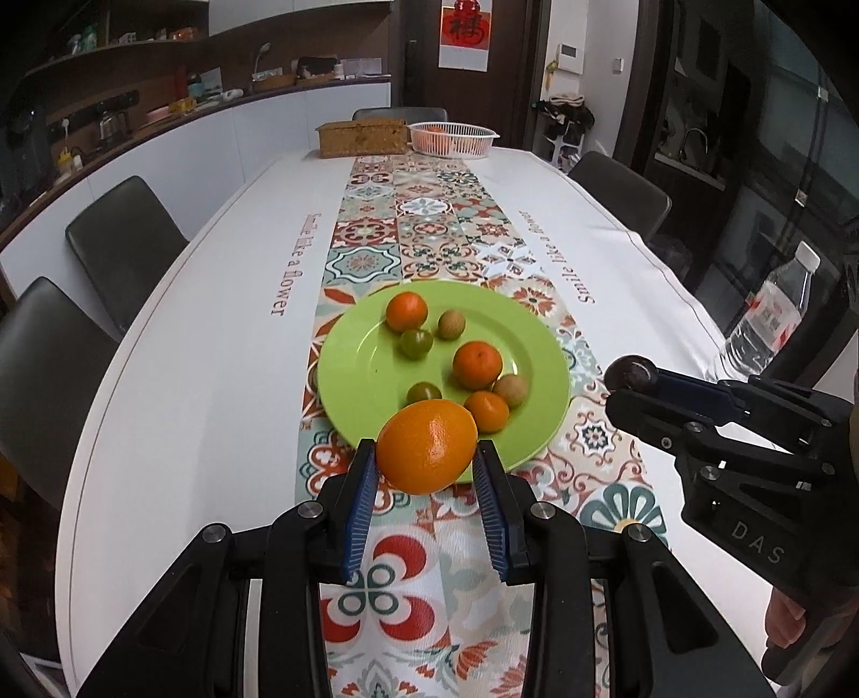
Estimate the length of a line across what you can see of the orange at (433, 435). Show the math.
Actual span ≈ 3.6 cm
Opposite edges: (392, 484), (460, 405)
Apparent span = √((460 - 392)² + (484 - 405)²) = 104 px
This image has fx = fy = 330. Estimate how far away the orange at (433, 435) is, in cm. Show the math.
Depth = focal length · actual span / apparent span = 330 · 3.6 / 104 = 11.4 cm
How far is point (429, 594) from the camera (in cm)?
18.1
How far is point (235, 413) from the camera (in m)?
0.26
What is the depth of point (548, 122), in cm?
162.8
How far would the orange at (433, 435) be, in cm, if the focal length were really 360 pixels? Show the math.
Depth = focal length · actual span / apparent span = 360 · 3.6 / 104 = 12.5 cm
